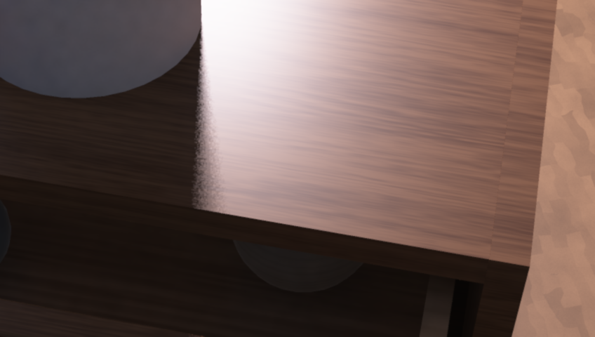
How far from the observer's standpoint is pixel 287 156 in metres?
0.383

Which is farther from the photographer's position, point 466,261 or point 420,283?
point 420,283

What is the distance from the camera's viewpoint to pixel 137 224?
0.519 m

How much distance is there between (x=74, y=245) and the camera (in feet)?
1.677

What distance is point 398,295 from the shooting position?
1.635 feet

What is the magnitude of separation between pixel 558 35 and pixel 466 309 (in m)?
0.547

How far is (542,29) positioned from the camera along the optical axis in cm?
42.4

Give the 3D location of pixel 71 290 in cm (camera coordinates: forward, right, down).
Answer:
(49.6, -8.8, 4.7)

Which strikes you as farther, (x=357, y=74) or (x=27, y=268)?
(x=27, y=268)

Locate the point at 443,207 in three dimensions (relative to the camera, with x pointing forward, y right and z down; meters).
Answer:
(0.371, 0.043, 0.011)

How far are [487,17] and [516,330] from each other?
414mm

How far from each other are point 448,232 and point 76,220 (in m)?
0.204

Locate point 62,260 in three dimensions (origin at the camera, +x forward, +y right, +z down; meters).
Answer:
(0.506, -0.094, 0.037)

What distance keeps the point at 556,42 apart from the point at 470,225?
65.0cm

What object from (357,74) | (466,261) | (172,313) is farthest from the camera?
(172,313)

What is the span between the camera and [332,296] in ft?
1.631

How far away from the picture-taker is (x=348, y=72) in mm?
408

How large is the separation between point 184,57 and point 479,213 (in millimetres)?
110

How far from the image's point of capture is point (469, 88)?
40.5 centimetres

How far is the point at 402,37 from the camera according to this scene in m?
0.420

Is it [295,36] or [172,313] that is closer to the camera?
[295,36]

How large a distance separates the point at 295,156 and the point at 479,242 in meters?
0.062

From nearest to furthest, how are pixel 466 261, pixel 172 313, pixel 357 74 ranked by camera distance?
pixel 466 261 → pixel 357 74 → pixel 172 313
